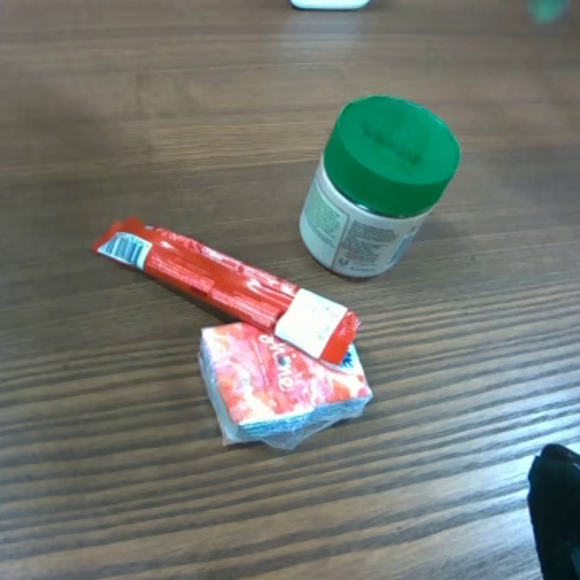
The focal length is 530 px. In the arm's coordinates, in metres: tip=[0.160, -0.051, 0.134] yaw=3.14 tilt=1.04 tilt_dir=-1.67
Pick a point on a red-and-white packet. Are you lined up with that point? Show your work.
Red-and-white packet: pixel (287, 311)
Where the gripper would land if lowered vertically: (200, 562)
Error right in the picture ≈ 0.032 m
Error up in the picture ≈ 0.106 m
Picture right, in the arm's axes = (cos(yaw), sin(yaw)) = (cos(3.14), sin(3.14)) = (-1.000, 0.002)
Picture up, in the arm's axes = (-sin(yaw), cos(yaw)) = (-0.002, -1.000)
Move = error right × picture right + error up × picture up = 0.032 × (-1.000, 0.002) + 0.106 × (-0.002, -1.000) = (-0.032, -0.106) m
Target = tip + move = (0.160, -0.051) + (-0.032, -0.106) = (0.128, -0.157) m
Length of the move = √((-0.032)² + (-0.106)²) = 0.111 m
Lined up (within 0.02 m)? 0.111 ≥ 0.02, so no
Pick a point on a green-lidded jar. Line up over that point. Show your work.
Green-lidded jar: pixel (387, 166)
Where the gripper would land if lowered vertically: (200, 562)
Error right in the picture ≈ 0.073 m
Error up in the picture ≈ 0.164 m
Picture right, in the arm's axes = (cos(yaw), sin(yaw)) = (cos(3.14), sin(3.14)) = (-1.000, 0.002)
Picture up, in the arm's axes = (-sin(yaw), cos(yaw)) = (-0.002, -1.000)
Move = error right × picture right + error up × picture up = 0.073 × (-1.000, 0.002) + 0.164 × (-0.002, -1.000) = (-0.073, -0.164) m
Target = tip + move = (0.160, -0.051) + (-0.073, -0.164) = (0.087, -0.215) m
Length of the move = √((-0.073)² + (-0.164)²) = 0.180 m
Already lined up (within 0.02 m)? 0.180 ≥ 0.02, so no
